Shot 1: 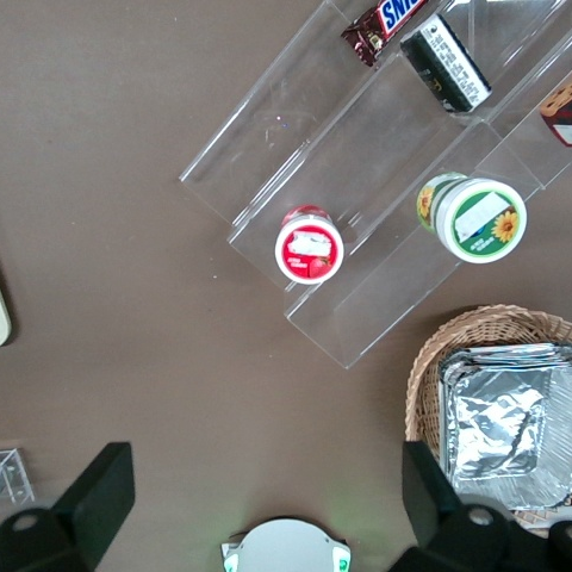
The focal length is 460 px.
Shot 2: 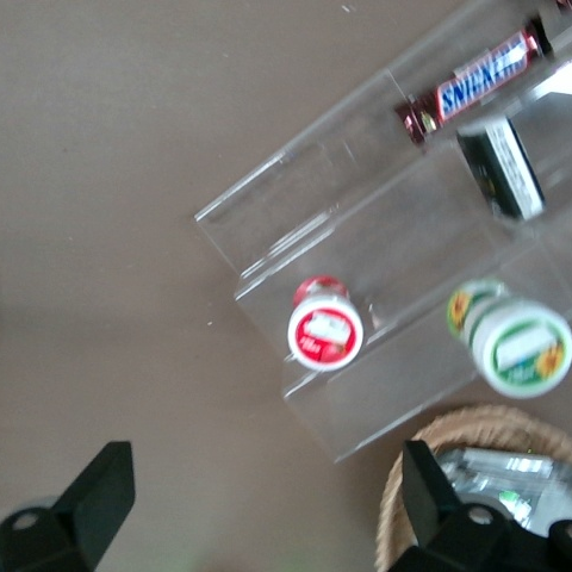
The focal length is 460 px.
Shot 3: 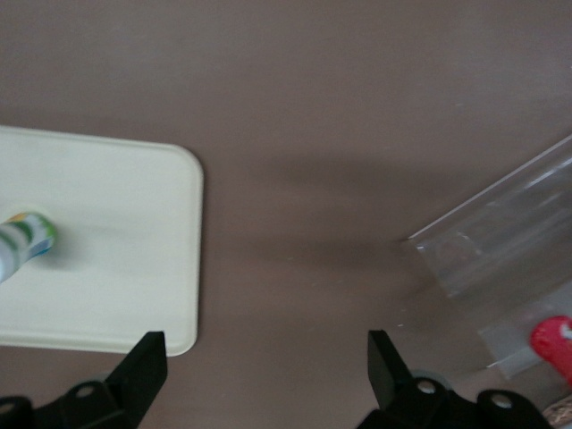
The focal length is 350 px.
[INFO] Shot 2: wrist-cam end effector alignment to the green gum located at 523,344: Right by 0.14 meters; up by 0.00 meters
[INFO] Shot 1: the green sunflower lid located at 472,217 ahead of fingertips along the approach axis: 0.15 meters
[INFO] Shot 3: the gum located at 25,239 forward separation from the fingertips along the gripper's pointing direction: 0.19 meters
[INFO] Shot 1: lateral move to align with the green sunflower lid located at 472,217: Right by 0.12 meters
